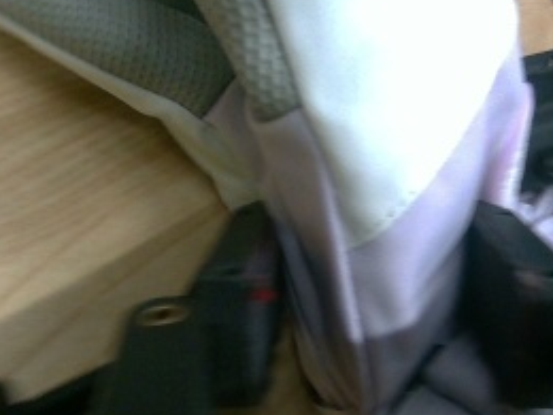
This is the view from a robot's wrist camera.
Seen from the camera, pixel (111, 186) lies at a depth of 10.6 centimeters.
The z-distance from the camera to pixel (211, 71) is 9.0 centimeters.
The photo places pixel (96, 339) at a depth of 9.2 centimeters.
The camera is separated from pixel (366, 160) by 7.5 centimeters.
